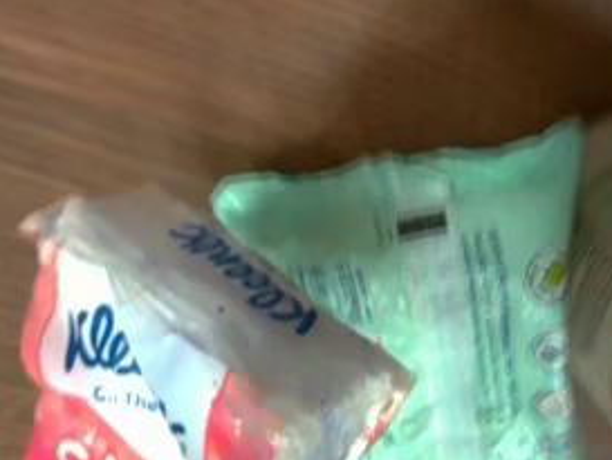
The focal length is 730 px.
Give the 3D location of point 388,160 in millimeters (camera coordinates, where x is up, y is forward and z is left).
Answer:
(15, 167, -18)

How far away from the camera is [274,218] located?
0.526ft

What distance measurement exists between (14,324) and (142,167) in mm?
56

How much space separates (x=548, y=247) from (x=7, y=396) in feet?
0.47

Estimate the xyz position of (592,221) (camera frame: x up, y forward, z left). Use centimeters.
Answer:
(0.2, 15.8, -5.9)

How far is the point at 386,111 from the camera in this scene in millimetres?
178

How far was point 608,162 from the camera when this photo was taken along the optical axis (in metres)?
0.16

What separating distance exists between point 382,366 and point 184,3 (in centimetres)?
10.1

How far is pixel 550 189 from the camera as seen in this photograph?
0.519 ft

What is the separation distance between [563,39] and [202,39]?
0.279 feet

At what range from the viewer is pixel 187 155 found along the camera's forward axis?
17.3 cm

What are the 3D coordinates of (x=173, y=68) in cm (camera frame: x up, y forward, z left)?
(3.6, 16.3, 3.0)

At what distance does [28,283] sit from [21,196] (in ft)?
0.08

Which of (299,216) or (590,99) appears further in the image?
(590,99)

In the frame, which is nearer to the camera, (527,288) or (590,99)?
(527,288)

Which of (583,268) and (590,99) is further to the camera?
(590,99)

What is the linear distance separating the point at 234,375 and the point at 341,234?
82 millimetres

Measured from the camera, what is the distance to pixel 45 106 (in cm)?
16.1

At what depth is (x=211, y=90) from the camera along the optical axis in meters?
0.17

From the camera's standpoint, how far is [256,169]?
0.18 m

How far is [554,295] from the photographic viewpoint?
16.3 centimetres
